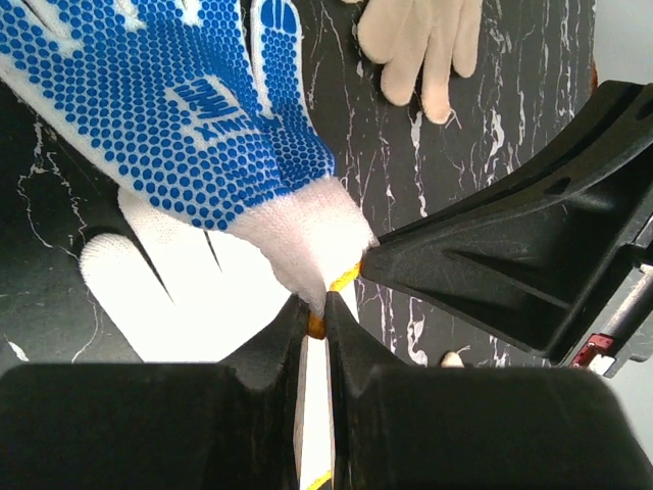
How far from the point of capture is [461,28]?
30.4 centimetres

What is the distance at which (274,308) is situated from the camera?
0.733 feet

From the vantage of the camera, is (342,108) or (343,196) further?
(342,108)

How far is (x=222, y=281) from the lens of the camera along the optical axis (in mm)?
200

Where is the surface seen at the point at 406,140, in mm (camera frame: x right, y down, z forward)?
(63, -78, 286)

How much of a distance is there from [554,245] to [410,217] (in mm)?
157

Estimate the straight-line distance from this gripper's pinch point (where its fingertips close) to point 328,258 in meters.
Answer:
0.016

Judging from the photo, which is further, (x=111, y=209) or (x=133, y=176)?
(x=111, y=209)

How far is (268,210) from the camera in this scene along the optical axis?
0.135 metres

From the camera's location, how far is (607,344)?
0.141 meters

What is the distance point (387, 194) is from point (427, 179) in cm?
4.8

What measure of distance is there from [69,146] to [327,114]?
13.6 cm

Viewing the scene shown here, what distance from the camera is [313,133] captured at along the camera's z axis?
7.68 inches

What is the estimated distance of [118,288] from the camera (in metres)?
0.168

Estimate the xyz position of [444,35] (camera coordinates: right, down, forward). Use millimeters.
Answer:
(92, -156, 289)

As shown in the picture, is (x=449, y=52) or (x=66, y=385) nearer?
(x=66, y=385)

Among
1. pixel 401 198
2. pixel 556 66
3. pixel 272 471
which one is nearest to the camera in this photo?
pixel 272 471

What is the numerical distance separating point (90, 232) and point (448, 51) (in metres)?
0.271

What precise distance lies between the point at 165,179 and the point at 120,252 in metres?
0.054

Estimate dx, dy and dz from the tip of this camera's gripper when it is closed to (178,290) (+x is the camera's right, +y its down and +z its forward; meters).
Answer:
(-0.065, 0.001, 0.037)

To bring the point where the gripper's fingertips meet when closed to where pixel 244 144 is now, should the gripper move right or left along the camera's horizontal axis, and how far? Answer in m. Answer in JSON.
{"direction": "left", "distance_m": 0.025}

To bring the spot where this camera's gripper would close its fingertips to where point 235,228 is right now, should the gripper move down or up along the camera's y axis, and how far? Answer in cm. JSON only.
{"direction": "up", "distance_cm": 2.5}

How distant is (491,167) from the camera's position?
373mm

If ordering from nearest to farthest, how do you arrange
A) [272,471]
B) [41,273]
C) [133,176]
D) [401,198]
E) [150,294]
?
[272,471], [133,176], [41,273], [150,294], [401,198]

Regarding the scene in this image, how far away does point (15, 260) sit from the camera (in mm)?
148

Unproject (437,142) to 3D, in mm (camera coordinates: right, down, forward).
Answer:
(92, -83, 311)

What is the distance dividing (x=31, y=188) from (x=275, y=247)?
0.316ft
